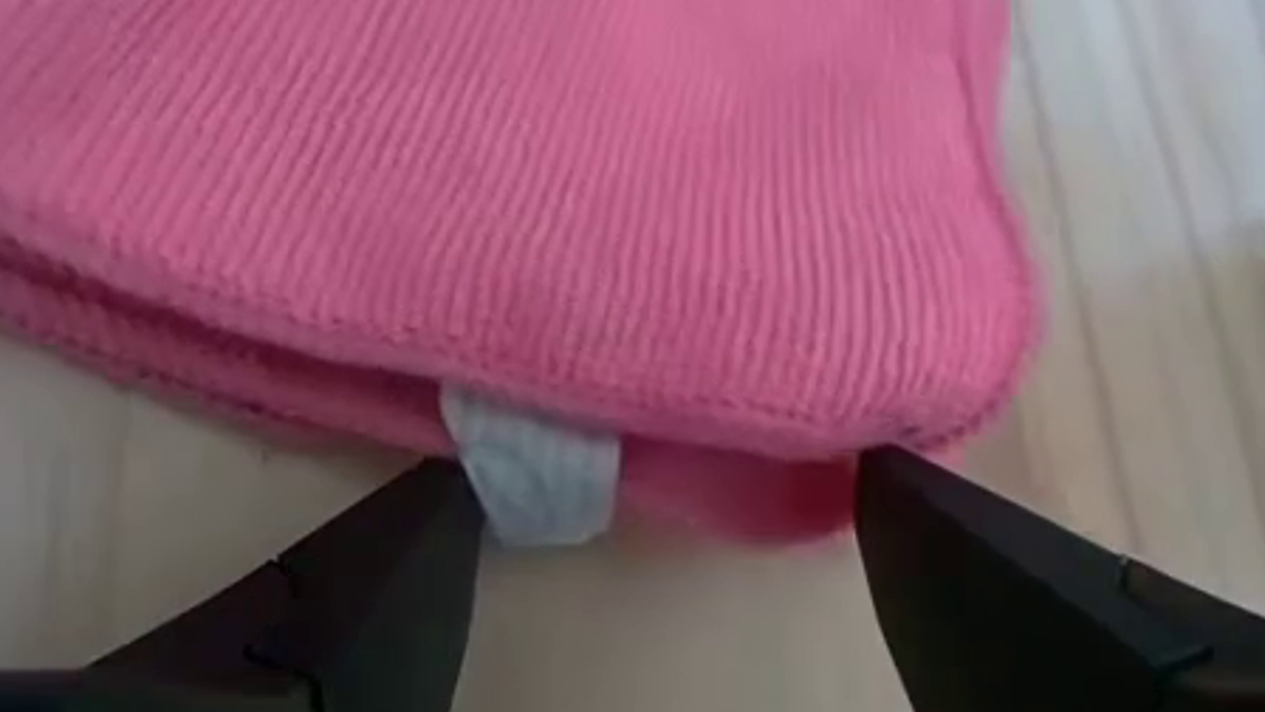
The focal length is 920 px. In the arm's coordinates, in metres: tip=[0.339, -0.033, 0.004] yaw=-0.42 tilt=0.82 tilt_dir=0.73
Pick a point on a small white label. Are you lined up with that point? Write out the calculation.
Small white label: at (529, 476)
Where the gripper would land if lowered vertically: (684, 477)
Offset right in the image ≈ -0.019 m
Offset up in the image ≈ -0.001 m
Image right, in the arm's axes = (cos(yaw), sin(yaw)) = (cos(-0.42), sin(-0.42)) = (0.913, -0.408)
Image up, in the arm's axes = (-sin(yaw), cos(yaw)) = (0.408, 0.913)
Move = offset right × image right + offset up × image up = -0.019 × (0.913, -0.408) + (-0.001) × (0.408, 0.913) = (-0.018, 0.007) m
New position = tip + move = (0.339, -0.033) + (-0.018, 0.007) = (0.321, -0.026) m
Length of the move = √((-0.018)² + 0.007²) = 0.019 m
Lined up (within 0.02 m)? 0.019 < 0.02, so yes
